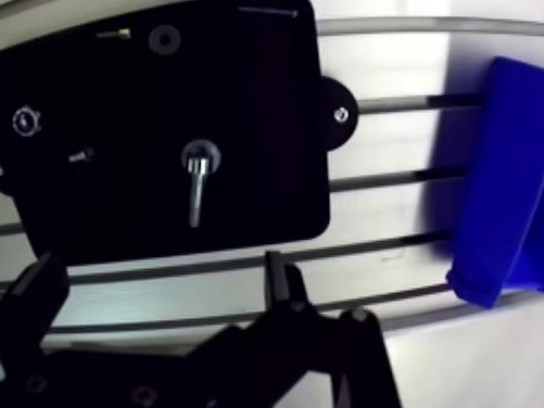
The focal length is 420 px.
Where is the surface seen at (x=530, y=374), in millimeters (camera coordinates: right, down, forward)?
(292, 185, 369)

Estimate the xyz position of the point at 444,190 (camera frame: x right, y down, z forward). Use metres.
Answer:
(0.121, -0.010, 0.273)

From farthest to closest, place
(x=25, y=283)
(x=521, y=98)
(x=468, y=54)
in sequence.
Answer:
(x=468, y=54) > (x=521, y=98) > (x=25, y=283)

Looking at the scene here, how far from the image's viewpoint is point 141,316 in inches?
11.90

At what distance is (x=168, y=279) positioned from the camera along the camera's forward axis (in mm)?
289

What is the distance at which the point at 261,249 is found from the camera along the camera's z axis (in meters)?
0.284

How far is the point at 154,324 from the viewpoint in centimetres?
31.0

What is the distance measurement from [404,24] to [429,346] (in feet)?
0.849

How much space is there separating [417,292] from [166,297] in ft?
0.646

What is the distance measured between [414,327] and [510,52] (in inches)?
8.79

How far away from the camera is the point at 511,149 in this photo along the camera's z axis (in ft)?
0.716

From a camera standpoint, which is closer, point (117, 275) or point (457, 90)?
point (457, 90)

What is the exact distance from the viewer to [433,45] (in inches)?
9.00

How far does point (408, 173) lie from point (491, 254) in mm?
79

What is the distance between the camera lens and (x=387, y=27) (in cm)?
22.7

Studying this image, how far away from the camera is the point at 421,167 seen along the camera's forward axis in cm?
26.3

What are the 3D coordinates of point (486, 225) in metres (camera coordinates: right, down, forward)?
(0.139, 0.013, 0.242)

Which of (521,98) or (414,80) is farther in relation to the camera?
(414,80)

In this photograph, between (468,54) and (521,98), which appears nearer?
(521,98)

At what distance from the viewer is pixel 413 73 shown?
0.236m

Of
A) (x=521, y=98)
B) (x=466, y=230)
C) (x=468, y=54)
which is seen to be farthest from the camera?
(x=466, y=230)

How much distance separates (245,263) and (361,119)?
125 mm

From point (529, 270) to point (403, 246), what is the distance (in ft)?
0.368
